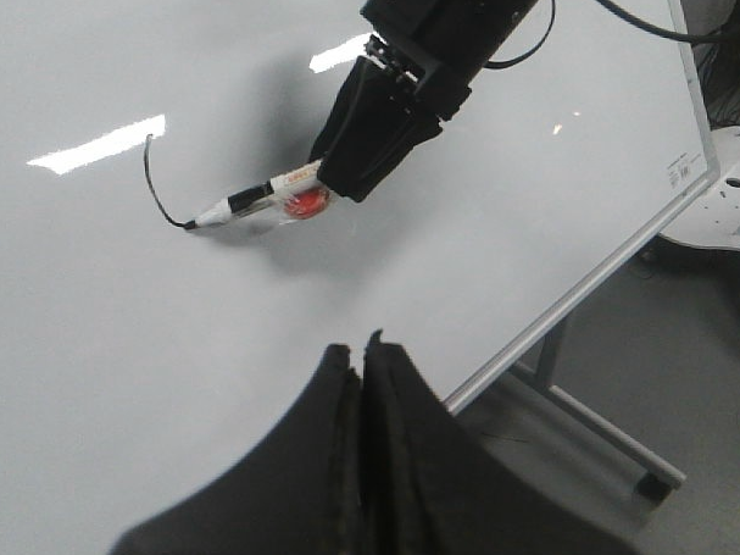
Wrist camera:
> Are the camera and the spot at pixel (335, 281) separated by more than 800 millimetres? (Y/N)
N
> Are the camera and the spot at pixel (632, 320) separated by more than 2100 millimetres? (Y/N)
N
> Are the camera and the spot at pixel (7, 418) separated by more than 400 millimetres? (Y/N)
N
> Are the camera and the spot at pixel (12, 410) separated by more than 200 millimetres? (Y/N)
Y
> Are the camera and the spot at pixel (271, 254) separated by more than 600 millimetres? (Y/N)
N
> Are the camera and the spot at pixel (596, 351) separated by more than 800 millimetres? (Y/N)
Y
